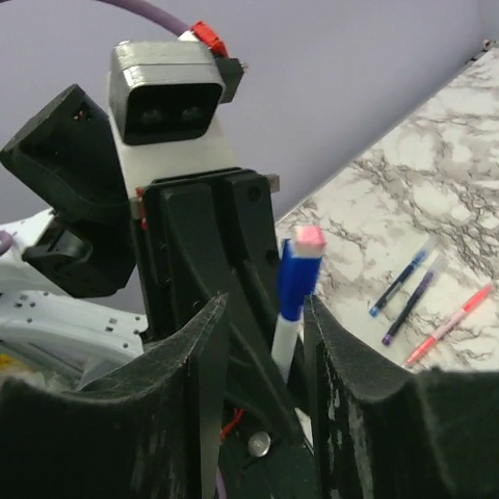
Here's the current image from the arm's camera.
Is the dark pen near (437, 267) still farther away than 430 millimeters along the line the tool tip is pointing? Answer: nope
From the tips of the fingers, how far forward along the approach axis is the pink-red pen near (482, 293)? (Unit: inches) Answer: around 7.4 inches
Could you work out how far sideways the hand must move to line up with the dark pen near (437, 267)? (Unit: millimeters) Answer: right: 210 millimeters
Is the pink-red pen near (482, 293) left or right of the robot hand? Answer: right
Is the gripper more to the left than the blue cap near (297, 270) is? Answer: yep
